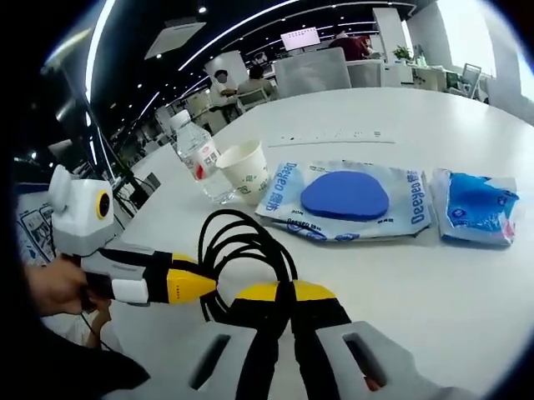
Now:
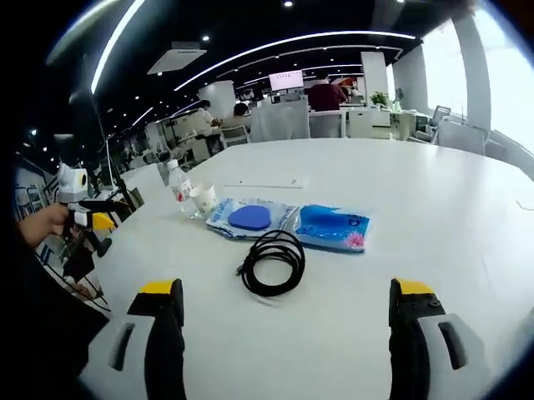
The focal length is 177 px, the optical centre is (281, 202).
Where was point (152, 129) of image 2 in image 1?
[163, 113]
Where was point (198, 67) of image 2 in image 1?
[199, 42]
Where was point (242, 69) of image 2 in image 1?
[247, 37]
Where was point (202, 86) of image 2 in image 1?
[207, 60]
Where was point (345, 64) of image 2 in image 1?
[356, 22]
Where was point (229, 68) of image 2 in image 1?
[233, 38]
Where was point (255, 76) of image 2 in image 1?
[263, 43]
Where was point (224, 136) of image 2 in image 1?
[241, 102]
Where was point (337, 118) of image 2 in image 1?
[375, 68]
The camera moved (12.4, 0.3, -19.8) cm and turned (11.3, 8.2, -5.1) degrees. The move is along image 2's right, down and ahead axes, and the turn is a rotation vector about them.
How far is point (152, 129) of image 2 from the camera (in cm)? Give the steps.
In image 1: (163, 113)
Lens distortion: too large to triangulate
Depth by eye ≈ 422.4 cm
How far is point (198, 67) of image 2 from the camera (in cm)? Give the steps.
In image 1: (199, 42)
Lens distortion: too large to triangulate
Depth by eye ≈ 337.6 cm
